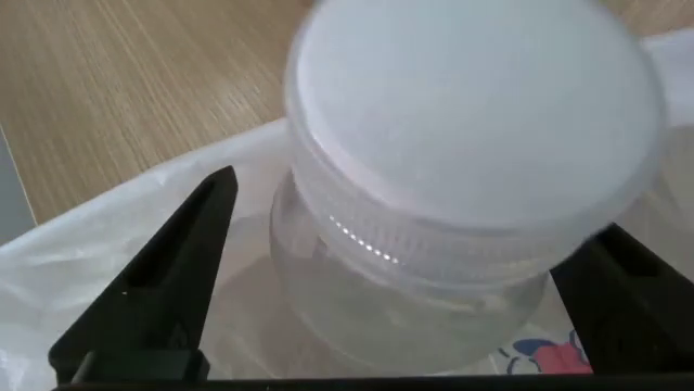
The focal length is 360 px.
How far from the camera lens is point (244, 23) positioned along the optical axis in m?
0.318

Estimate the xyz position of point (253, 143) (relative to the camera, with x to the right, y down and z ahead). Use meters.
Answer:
(-0.068, -0.038, 0.262)

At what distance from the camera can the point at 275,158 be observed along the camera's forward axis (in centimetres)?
25.8

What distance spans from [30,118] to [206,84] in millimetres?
133

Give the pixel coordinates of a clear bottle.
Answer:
[434,284]

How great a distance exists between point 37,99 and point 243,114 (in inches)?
6.48

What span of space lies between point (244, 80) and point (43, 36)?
0.187m

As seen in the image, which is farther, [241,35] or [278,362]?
[241,35]

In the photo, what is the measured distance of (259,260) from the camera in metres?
0.227

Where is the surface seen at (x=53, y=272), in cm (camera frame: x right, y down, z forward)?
(-18.2, 4.8, 21.9)

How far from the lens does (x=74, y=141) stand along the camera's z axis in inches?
10.23

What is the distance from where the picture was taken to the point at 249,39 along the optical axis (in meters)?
0.309

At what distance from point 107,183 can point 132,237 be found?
4.9 cm

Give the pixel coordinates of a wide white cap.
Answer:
(477, 109)

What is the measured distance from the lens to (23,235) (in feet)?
0.747

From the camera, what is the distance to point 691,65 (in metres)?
0.275

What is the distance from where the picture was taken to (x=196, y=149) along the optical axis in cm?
25.9

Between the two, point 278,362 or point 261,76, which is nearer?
point 278,362
